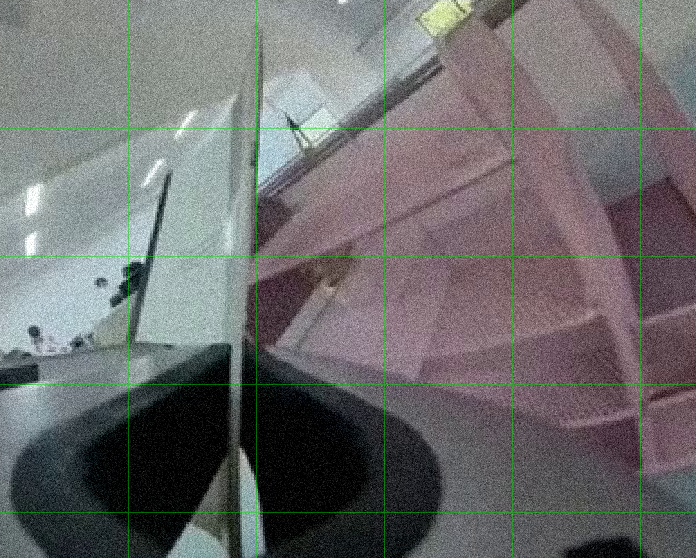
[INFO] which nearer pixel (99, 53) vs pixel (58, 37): Pixel (58, 37)
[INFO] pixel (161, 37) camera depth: 2.79m
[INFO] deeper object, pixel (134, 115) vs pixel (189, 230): Pixel (134, 115)
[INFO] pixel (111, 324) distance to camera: 1.42m
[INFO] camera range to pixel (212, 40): 3.34m
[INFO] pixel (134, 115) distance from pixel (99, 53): 0.75m
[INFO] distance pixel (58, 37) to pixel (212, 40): 1.96m
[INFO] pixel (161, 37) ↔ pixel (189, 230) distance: 4.16m
